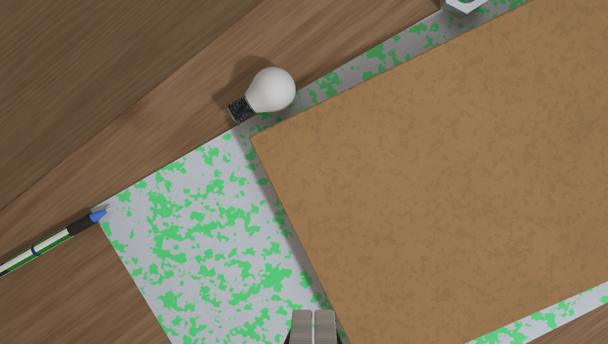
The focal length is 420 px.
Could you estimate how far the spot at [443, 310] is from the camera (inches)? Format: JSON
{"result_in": 10.3}
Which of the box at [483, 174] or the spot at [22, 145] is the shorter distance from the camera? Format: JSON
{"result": "box at [483, 174]"}
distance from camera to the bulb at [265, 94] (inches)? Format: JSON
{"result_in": 9.9}
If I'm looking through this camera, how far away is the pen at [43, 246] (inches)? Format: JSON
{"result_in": 11.5}
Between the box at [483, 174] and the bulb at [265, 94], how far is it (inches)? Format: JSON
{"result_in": 5.5}
